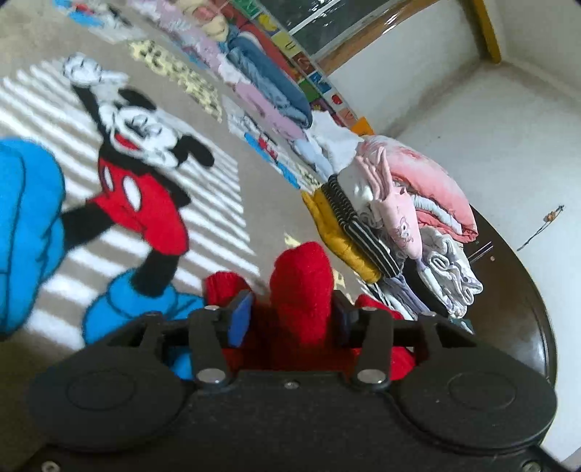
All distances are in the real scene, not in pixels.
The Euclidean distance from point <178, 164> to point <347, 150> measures 48.2 inches.
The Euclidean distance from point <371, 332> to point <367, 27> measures 78.5 inches.
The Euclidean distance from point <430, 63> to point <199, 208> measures 87.2 inches.
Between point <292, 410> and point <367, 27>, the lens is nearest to point <292, 410>.
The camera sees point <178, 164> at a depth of 9.8 inches.
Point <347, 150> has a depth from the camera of 53.0 inches.
